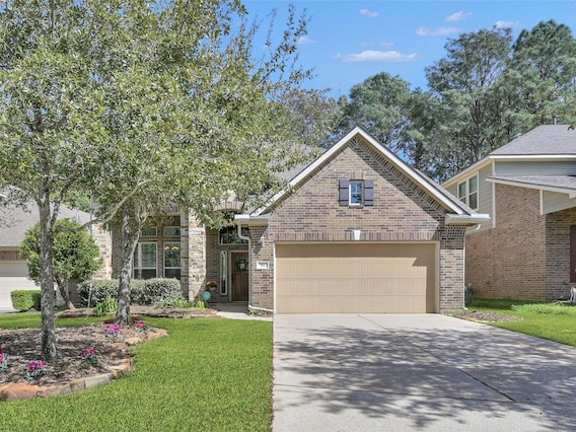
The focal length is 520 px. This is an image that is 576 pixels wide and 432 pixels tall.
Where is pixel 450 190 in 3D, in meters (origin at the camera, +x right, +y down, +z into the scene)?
(8.40, -1.34, 26.83)

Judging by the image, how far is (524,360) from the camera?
826cm

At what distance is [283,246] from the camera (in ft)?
50.0

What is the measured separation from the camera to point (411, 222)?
15042 mm

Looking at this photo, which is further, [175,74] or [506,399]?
[175,74]

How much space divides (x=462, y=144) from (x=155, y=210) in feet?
108

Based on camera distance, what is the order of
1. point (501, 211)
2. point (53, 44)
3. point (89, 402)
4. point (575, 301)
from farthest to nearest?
point (501, 211)
point (575, 301)
point (53, 44)
point (89, 402)

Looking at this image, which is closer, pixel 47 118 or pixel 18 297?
pixel 47 118

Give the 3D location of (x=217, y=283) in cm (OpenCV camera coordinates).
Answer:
(-269, 257, 1962)

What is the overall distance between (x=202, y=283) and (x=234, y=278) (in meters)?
2.12

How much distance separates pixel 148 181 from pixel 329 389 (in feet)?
11.2

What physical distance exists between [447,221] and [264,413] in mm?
10863

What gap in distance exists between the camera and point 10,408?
18.0 feet

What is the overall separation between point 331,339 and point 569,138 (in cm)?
1652

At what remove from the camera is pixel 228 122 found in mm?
9044

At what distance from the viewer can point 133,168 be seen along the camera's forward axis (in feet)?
20.5

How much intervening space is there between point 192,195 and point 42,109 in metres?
2.62

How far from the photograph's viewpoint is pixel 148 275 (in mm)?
20114

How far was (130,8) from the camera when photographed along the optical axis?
24.8 ft

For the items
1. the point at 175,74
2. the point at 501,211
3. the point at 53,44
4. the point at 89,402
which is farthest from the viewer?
the point at 501,211

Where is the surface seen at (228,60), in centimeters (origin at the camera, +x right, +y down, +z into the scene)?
(-118, -309, 1023)

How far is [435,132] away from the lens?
3863 centimetres

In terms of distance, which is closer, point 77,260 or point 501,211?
point 77,260
